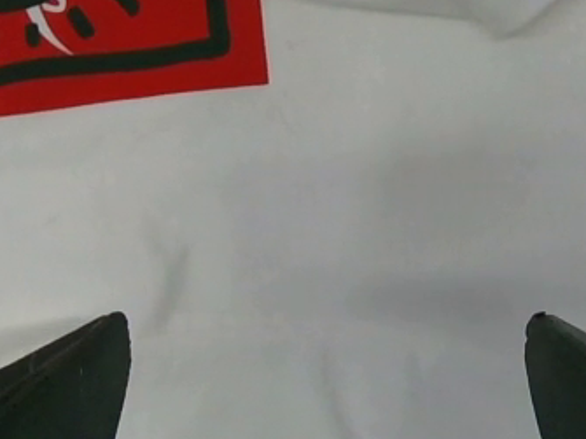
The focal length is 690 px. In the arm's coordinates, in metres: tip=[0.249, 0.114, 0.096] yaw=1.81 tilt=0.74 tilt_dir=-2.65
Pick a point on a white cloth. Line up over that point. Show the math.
White cloth: at (327, 247)
Spot straight below the gripper: (385, 263)
Offset right in the image ≈ -0.020 m
Offset up in the image ≈ 0.005 m
Image right, in the arm's axes = (cos(yaw), sin(yaw)) = (cos(1.81), sin(1.81)) = (-0.237, 0.972)
Image up, in the arm's axes = (-sin(yaw), cos(yaw)) = (-0.972, -0.237)
Move = offset right × image right + offset up × image up = -0.020 × (-0.237, 0.972) + 0.005 × (-0.972, -0.237) = (0.000, -0.021) m
Target = tip + move = (0.249, 0.114) + (0.000, -0.021) = (0.249, 0.093) m
Distance to move = √(0.000² + (-0.021)²) = 0.021 m
Lined up before the move (within 0.02 m)? 0.021 ≥ 0.02, so no
